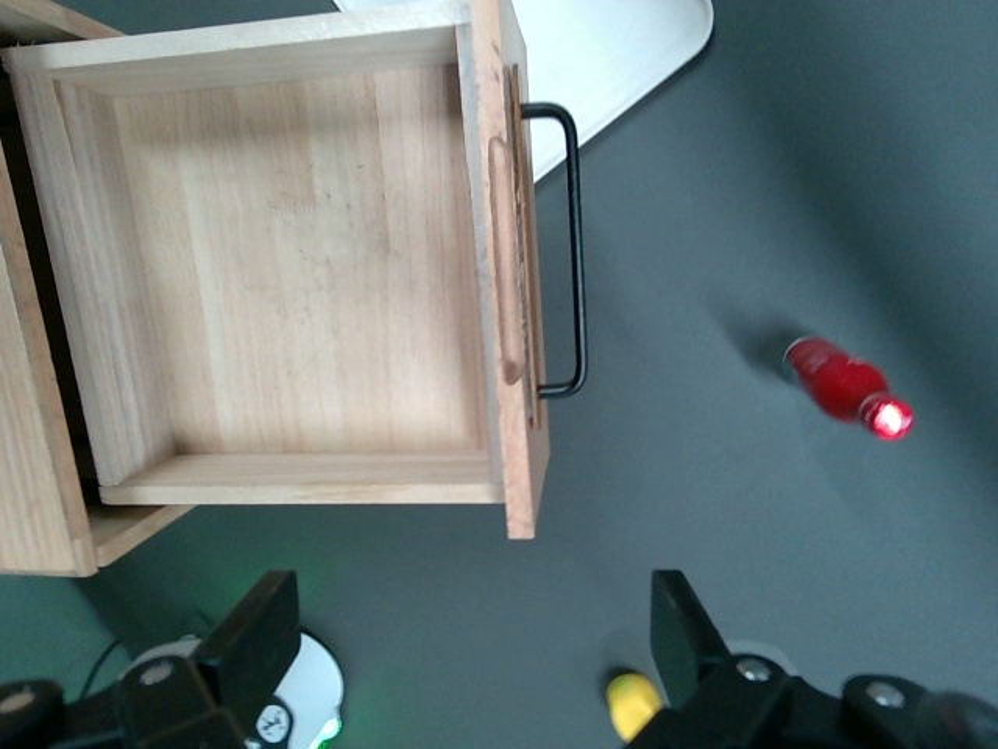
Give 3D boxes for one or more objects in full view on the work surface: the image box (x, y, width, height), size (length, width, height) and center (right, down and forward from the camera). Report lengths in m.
1. red bottle: [784, 337, 130, 103]; [0.045, 0.044, 0.189]; [0.275, 0.001, 0.491] m

